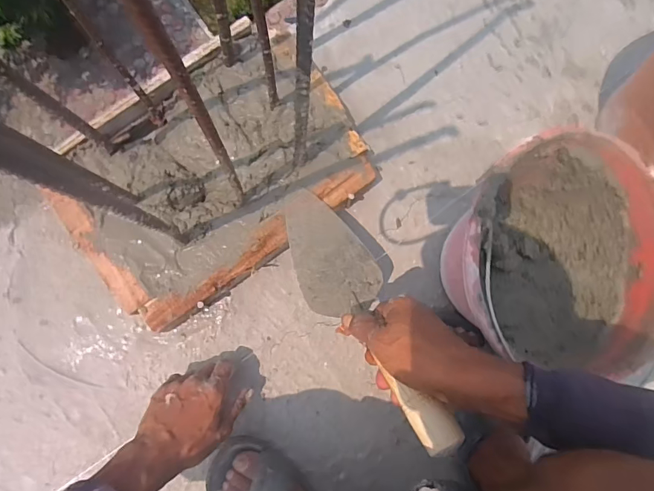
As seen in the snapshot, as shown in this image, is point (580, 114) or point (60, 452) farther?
point (580, 114)

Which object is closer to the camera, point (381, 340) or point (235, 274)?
point (381, 340)

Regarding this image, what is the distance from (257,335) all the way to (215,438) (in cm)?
14.6

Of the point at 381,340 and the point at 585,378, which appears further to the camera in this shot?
the point at 381,340

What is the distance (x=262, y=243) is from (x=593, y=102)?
518 millimetres

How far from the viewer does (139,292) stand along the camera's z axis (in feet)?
1.572

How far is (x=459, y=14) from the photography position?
627 millimetres

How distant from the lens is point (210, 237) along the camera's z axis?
0.492 metres

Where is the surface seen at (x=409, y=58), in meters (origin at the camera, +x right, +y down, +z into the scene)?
(0.115, -0.260, 0.608)

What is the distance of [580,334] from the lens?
476mm

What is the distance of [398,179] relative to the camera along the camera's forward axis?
587mm

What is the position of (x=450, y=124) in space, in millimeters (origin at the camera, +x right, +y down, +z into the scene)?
(172, -168, 604)

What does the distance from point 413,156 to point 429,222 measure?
0.095m

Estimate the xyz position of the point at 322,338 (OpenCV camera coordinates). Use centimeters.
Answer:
(-0.7, 12.5, 55.2)

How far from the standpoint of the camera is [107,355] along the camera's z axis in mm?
528

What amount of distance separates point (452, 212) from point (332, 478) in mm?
381

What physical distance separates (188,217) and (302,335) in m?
0.210

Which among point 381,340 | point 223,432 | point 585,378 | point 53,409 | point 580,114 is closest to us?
point 585,378

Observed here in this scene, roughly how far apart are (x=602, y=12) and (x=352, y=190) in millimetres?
489

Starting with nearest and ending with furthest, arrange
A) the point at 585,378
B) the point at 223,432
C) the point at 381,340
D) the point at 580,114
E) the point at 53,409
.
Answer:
the point at 585,378, the point at 381,340, the point at 223,432, the point at 53,409, the point at 580,114

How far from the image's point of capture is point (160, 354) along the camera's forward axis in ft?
1.742

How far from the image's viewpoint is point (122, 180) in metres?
0.496

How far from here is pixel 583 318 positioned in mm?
489
